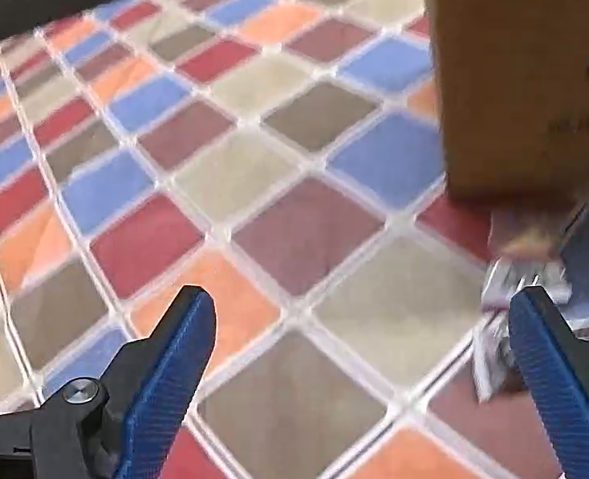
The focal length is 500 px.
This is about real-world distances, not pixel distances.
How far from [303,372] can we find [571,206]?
0.549ft

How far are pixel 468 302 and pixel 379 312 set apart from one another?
0.044 meters

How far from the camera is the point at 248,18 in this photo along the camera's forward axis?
0.477 metres

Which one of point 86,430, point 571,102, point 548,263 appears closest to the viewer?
point 86,430

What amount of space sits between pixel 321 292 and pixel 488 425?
108 mm

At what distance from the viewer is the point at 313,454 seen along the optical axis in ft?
0.676

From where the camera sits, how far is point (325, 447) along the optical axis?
20.6cm

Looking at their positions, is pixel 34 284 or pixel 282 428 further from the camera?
pixel 34 284

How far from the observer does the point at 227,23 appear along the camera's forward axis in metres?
0.480

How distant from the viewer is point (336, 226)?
0.279 m

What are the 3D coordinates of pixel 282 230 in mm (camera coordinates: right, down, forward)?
(-7, -5, 289)

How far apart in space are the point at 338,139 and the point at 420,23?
0.159 m

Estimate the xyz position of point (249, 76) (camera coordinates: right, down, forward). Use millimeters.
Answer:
(-40, -135, 400)

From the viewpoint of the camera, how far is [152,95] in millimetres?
426

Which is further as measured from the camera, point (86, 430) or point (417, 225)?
point (417, 225)

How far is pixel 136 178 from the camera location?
0.355 meters

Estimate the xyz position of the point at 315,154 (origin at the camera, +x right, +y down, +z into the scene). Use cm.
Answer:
(1.4, -5.5, 31.9)

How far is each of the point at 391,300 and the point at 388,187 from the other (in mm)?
76

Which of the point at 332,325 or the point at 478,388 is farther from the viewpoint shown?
the point at 332,325

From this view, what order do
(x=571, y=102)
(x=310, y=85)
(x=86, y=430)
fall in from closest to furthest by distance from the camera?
(x=86, y=430) → (x=571, y=102) → (x=310, y=85)

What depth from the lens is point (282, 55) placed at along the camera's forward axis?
408 millimetres

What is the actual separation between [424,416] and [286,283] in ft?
0.336

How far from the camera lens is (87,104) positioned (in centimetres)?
45.2
